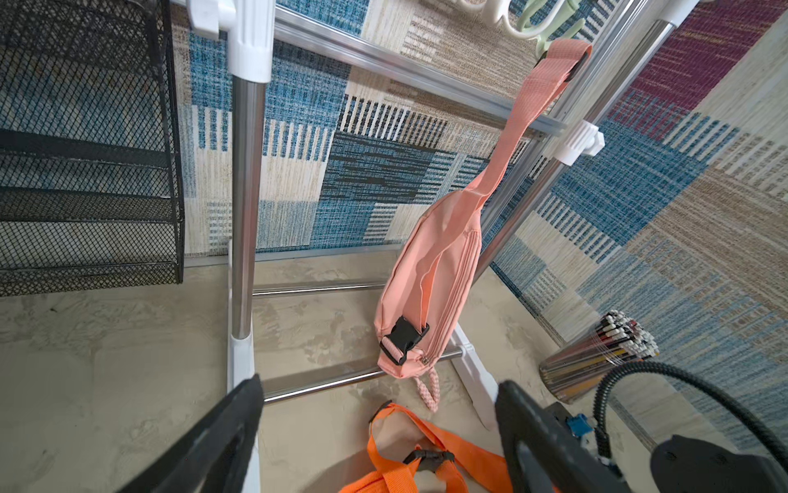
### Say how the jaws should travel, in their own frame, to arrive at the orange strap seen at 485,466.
0.156 m to the right, then 0.378 m down, then 0.160 m forward.

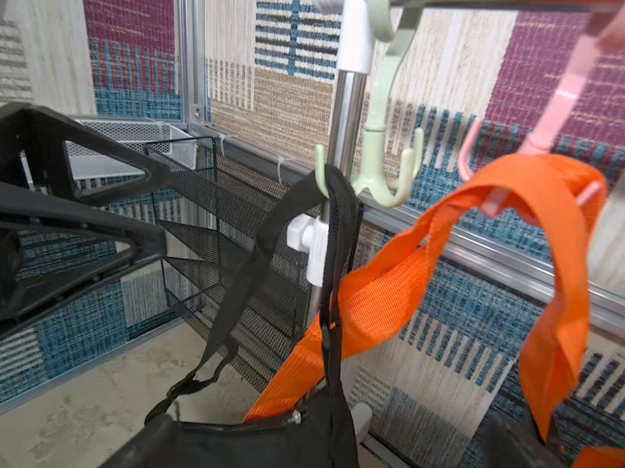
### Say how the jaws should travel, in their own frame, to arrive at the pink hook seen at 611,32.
0.106 m to the right, then 0.106 m up, then 0.081 m forward.

